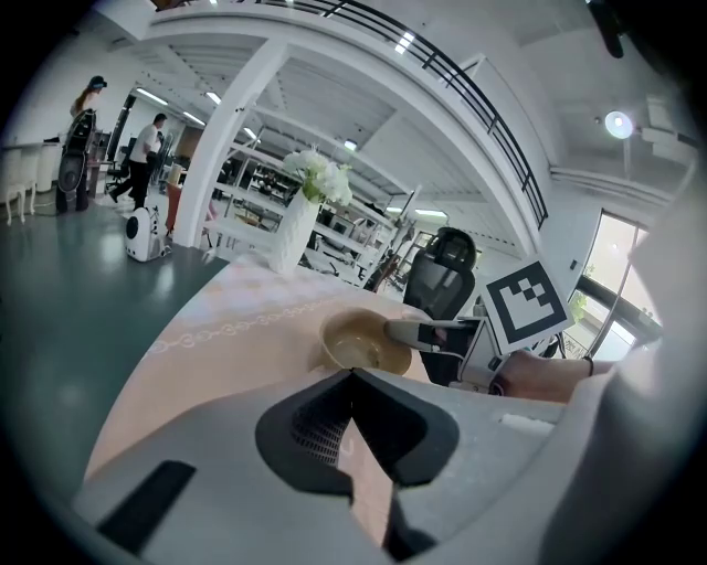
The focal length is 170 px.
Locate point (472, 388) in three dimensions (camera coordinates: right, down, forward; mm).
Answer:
(112, 97, 119)

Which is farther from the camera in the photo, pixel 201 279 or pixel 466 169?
pixel 466 169

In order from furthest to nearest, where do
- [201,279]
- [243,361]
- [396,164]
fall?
[396,164] > [201,279] > [243,361]

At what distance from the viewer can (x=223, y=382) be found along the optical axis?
119 millimetres

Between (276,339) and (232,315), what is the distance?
0.228ft

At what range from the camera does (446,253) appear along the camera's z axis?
0.725m

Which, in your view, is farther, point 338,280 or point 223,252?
point 223,252

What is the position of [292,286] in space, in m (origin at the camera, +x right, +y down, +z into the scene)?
(-0.126, 0.005, 0.349)

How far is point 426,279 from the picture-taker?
827mm

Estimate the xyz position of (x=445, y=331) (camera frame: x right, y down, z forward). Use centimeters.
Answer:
(9.6, 4.8, 15.2)

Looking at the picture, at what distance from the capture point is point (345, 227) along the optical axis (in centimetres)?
239.6

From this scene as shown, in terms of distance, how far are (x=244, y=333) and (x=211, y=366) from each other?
0.061 meters

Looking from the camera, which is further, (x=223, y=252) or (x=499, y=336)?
(x=223, y=252)

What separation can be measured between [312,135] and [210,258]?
164.6 cm

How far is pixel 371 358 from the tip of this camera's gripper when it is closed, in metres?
0.111

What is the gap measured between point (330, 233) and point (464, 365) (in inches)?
72.29

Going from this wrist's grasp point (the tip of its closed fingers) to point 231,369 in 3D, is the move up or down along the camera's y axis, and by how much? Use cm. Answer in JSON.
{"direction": "down", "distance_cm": 3.2}

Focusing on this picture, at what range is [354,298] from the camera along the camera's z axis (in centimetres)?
45.4

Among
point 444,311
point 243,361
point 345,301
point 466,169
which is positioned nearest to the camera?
point 243,361

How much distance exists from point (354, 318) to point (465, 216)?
4454 mm

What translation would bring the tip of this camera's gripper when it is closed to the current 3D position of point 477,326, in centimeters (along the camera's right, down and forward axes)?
(10.2, -1.7, 1.2)

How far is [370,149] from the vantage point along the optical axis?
2.801 meters

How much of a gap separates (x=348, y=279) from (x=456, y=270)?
1360mm

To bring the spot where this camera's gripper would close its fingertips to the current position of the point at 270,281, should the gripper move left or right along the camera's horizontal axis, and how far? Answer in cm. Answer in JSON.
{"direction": "left", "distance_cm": 17.1}

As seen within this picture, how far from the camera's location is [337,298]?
406 millimetres

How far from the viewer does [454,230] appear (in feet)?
2.240

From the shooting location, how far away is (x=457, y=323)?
138 millimetres
